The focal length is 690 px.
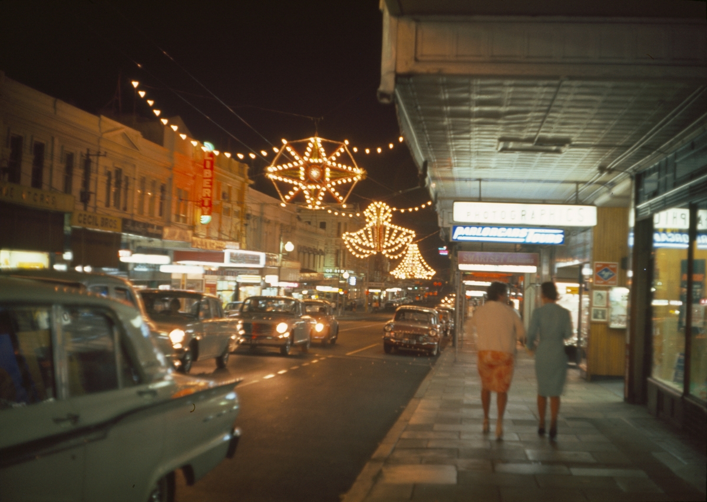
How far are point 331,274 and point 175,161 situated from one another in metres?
39.6

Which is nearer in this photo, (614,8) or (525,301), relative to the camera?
(614,8)

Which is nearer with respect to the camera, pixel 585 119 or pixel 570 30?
pixel 570 30

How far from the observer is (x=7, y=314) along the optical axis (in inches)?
129

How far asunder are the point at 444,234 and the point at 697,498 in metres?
20.4

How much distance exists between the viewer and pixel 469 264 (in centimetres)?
1931

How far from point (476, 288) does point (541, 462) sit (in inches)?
1171

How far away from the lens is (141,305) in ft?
34.1

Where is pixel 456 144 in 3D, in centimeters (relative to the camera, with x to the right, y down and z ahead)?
(159, -164, 1054)

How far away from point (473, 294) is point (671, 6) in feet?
106

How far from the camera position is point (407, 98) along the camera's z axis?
789 centimetres

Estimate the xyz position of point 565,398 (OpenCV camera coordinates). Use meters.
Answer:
(3.71, 2.57, 12.00)

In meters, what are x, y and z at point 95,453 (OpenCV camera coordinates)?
(-1.31, 1.03, 3.49)

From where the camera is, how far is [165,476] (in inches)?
170

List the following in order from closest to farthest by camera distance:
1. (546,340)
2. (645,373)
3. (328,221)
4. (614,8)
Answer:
(614,8)
(546,340)
(645,373)
(328,221)

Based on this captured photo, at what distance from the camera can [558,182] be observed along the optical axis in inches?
564

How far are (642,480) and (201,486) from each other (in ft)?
13.3

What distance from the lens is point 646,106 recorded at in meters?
8.08

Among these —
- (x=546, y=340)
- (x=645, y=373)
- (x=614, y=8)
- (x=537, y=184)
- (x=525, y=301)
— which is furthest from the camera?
(x=525, y=301)

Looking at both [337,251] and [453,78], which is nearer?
[453,78]

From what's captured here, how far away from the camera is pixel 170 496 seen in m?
4.39

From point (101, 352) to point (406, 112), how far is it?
18.2ft

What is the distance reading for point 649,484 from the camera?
245 inches
